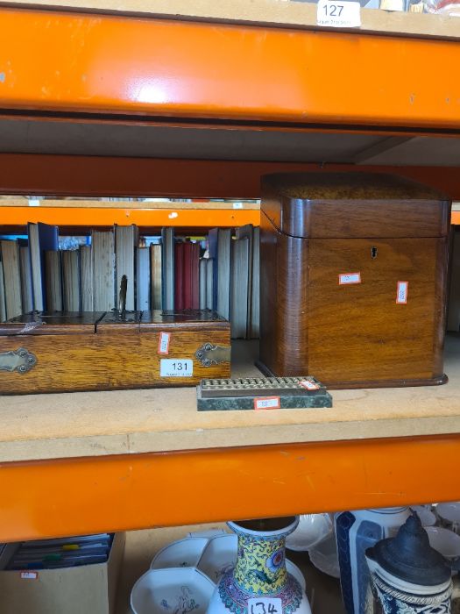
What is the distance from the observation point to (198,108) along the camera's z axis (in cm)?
48

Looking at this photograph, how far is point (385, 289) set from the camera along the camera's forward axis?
604mm

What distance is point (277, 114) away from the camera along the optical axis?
492 millimetres

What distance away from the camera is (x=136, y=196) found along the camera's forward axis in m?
1.11

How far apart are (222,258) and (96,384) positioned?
40cm

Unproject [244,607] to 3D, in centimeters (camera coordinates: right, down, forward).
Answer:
(2, 46, 68)

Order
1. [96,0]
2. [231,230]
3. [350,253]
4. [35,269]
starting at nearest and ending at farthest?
[96,0]
[350,253]
[35,269]
[231,230]

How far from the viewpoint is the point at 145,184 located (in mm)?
1098

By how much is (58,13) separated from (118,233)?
0.39 m

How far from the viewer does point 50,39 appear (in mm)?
451

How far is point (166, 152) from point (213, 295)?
43 centimetres

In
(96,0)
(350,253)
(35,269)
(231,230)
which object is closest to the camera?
(96,0)

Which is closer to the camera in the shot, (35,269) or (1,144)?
(35,269)

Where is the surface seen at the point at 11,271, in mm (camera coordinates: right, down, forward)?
(-417, -68, 838)

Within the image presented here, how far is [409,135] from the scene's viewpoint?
73 cm

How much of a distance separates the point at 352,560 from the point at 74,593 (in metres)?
0.48

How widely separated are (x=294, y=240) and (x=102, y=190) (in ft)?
2.20

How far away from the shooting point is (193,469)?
0.48 metres

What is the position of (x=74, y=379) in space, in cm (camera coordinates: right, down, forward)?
(-21, 10, 58)

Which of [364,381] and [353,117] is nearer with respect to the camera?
[353,117]

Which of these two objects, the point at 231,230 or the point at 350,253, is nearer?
the point at 350,253

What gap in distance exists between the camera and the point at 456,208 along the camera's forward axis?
6.76ft

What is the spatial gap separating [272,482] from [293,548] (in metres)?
0.60
